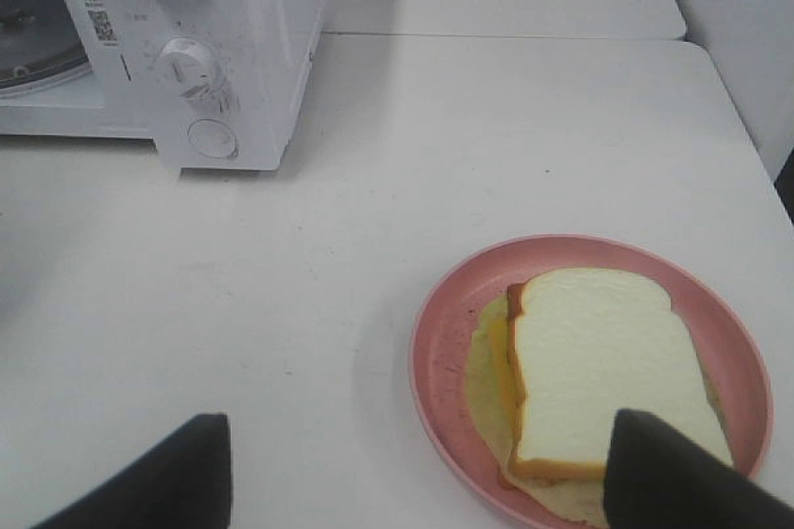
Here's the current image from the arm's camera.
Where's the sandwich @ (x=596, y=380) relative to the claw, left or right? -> right
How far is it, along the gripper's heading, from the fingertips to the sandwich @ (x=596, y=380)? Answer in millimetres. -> 211 millimetres
